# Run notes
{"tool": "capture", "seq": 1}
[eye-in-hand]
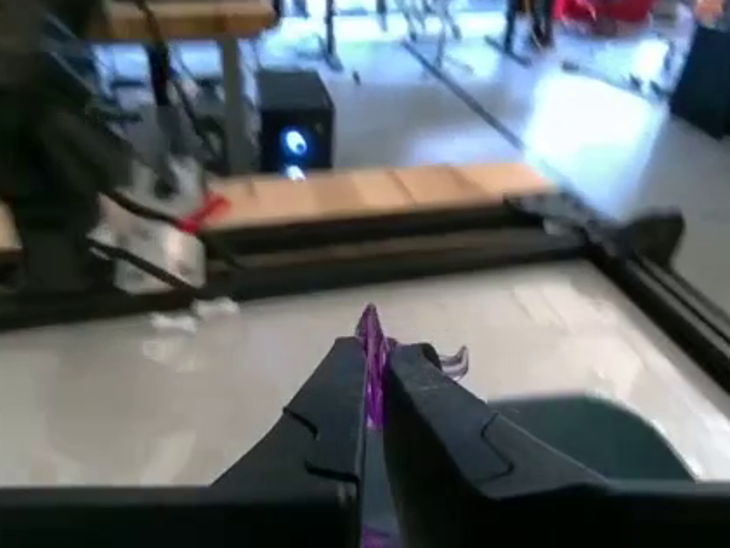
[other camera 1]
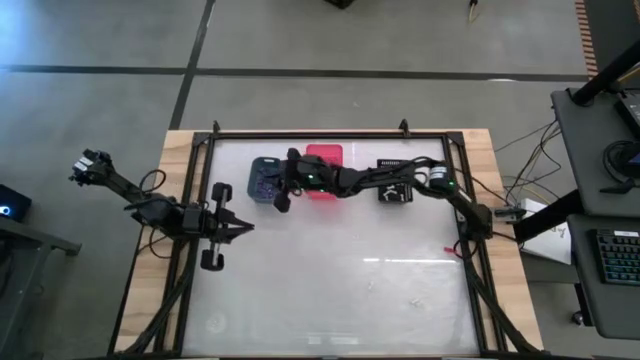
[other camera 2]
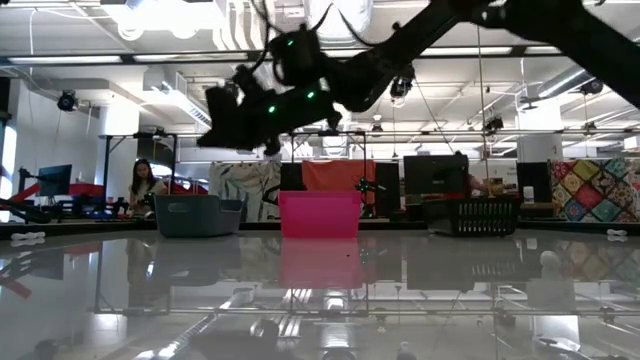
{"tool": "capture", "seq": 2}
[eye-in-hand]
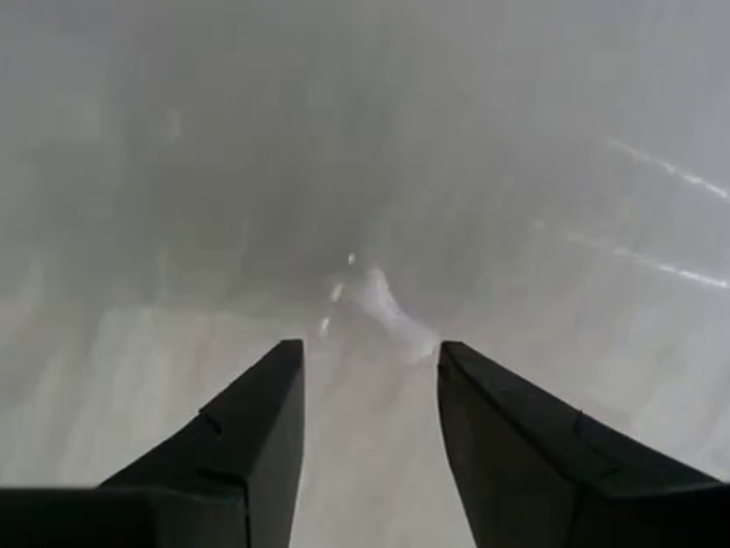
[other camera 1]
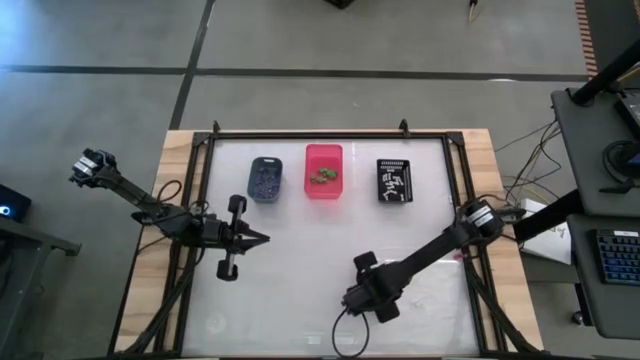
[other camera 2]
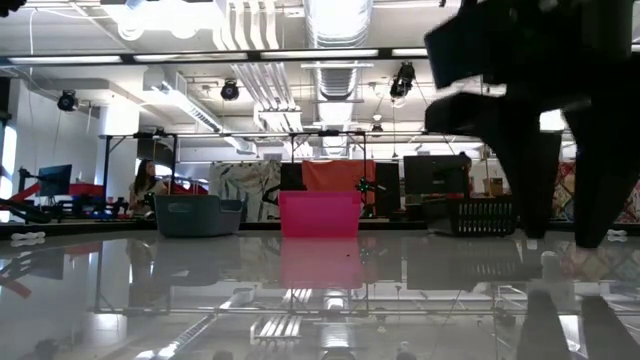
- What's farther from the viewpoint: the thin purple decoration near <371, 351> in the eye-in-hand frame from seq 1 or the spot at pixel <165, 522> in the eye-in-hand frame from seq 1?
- The thin purple decoration near <371, 351> in the eye-in-hand frame from seq 1 sits farther back.
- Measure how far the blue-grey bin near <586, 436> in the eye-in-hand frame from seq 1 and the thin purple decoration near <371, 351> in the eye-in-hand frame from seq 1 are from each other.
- They're about 15.9 centimeters apart.
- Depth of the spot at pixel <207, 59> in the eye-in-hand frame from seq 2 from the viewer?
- The spot at pixel <207, 59> in the eye-in-hand frame from seq 2 sits about 10.6 centimeters away.
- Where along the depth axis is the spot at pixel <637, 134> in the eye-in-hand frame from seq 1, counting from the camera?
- Around 292.1 centimeters.
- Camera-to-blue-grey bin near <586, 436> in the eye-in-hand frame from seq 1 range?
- Close to 22.8 centimeters.
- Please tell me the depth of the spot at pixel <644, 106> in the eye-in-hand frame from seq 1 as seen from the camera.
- The spot at pixel <644, 106> in the eye-in-hand frame from seq 1 sits about 329.3 centimeters away.
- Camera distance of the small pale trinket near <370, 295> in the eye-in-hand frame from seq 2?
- The small pale trinket near <370, 295> in the eye-in-hand frame from seq 2 sits about 12.7 centimeters away.
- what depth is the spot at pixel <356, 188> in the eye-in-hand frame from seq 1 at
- Looks like 52.2 centimeters.
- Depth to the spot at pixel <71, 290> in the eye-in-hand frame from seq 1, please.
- The depth is 34.2 centimeters.
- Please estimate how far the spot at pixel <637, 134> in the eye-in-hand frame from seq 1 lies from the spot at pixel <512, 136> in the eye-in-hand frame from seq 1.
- approx 67.1 centimeters
